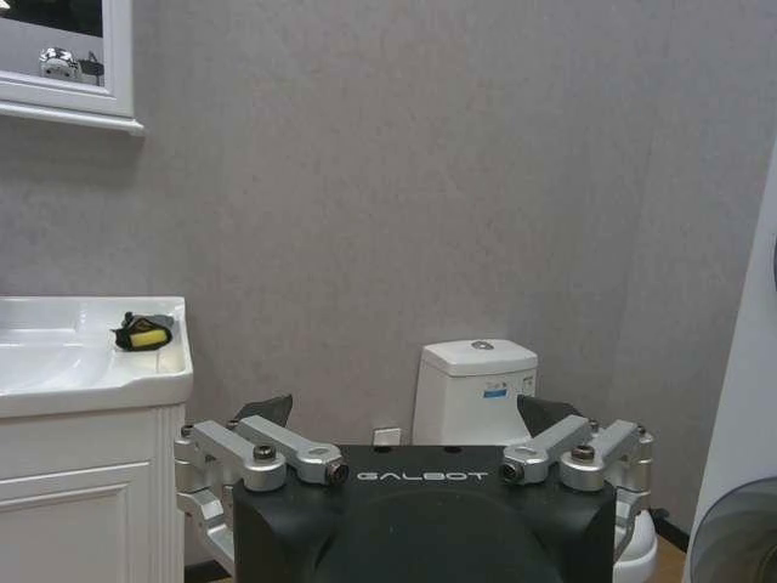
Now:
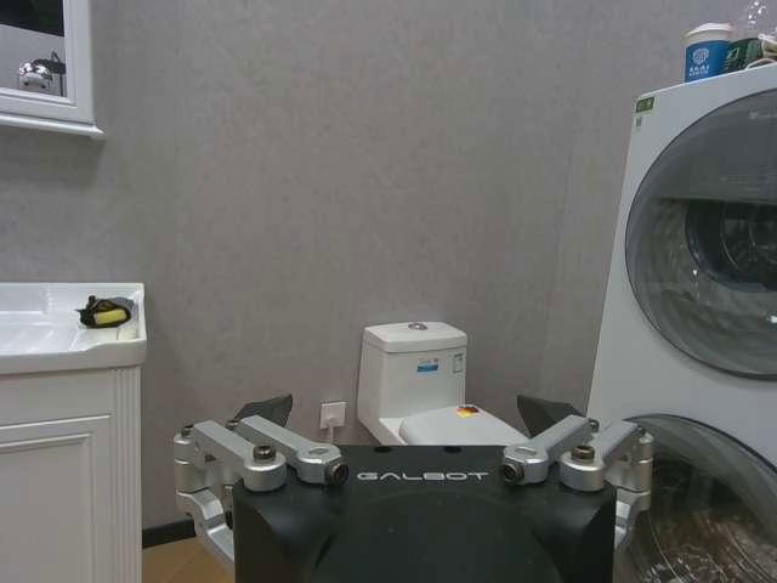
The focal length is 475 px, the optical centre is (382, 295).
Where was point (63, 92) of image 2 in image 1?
[100, 85]
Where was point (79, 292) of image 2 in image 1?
[114, 307]
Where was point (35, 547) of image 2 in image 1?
out of view
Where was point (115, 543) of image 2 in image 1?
out of view
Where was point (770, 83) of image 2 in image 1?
out of view
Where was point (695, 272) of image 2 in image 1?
out of view
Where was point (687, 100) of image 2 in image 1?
out of view
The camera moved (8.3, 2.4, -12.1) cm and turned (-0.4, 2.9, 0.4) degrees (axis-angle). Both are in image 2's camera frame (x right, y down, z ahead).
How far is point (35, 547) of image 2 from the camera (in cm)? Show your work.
Match in image 1: out of view, so can't triangulate
Estimated depth ≈ 63.3 cm
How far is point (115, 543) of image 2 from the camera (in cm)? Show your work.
Match in image 1: out of view, so can't triangulate
Estimated depth ≈ 67.1 cm
